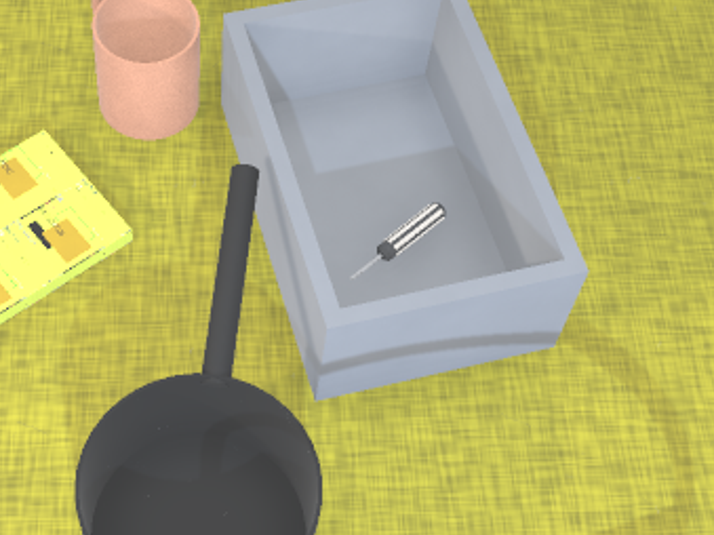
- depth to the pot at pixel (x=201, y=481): 42 inches
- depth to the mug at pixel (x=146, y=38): 49 inches
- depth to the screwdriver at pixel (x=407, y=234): 47 inches
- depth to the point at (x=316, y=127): 49 inches
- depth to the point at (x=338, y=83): 50 inches
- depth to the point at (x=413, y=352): 43 inches
